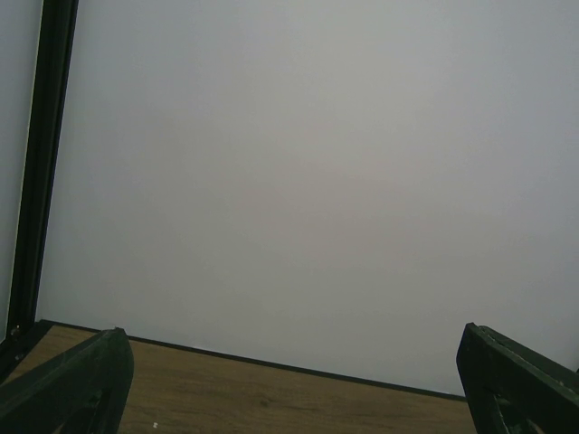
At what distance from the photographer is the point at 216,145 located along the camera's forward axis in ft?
1.89

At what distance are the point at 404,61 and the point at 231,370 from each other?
24.12 inches

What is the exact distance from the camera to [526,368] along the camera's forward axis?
0.07 m

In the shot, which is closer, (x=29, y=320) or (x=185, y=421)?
(x=185, y=421)

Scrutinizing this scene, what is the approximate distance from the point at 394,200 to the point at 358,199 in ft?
0.23

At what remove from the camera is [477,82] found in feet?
1.97

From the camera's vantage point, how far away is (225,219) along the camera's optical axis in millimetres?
615

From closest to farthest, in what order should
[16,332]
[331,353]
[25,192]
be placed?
[25,192] < [16,332] < [331,353]

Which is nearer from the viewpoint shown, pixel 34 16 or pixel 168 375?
pixel 34 16

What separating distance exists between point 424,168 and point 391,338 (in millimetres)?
357

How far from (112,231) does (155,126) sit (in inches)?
7.66

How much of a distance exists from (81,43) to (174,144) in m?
0.19

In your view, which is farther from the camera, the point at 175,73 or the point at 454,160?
the point at 454,160

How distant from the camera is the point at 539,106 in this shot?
0.63 meters

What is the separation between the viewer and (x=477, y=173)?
2.133 ft

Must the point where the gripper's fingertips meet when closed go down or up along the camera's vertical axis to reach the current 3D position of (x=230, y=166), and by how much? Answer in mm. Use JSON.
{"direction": "up", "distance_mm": 123}

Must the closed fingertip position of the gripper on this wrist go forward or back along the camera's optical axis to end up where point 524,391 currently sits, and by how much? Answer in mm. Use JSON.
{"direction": "back", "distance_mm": 26}

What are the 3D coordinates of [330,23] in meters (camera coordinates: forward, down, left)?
(0.544, -0.303, -0.058)

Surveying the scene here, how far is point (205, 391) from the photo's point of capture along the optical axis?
57.8 centimetres

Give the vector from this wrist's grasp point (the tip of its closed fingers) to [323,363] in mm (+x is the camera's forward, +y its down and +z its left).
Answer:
(639, 262, -62)

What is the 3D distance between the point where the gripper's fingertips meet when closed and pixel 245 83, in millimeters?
526

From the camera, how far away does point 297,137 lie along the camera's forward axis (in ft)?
1.93

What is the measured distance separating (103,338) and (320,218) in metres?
0.56

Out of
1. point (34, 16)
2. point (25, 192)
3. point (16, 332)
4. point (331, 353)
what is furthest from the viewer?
point (331, 353)

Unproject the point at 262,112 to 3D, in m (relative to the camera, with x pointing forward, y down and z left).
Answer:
(0.569, -0.173, 0.049)

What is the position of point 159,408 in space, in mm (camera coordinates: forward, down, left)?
(520, 279, 198)

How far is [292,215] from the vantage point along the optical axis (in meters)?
0.63
